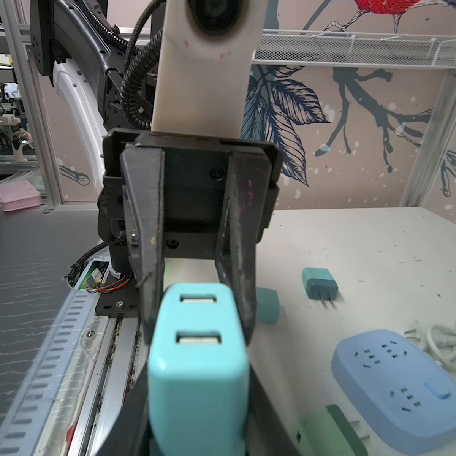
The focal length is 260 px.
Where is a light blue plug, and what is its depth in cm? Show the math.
Pixel: (197, 361)
Opposite edges: (148, 369), (249, 369)
Size in the image = 249 - 148 = 101 px
Physical size ≈ 2.5 cm
Distance from the camera = focal length · physical size / size in the image = 260 · 2.5 / 101 = 6.4 cm
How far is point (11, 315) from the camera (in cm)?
36.0
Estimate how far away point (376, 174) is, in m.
0.741
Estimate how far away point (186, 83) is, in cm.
12.5
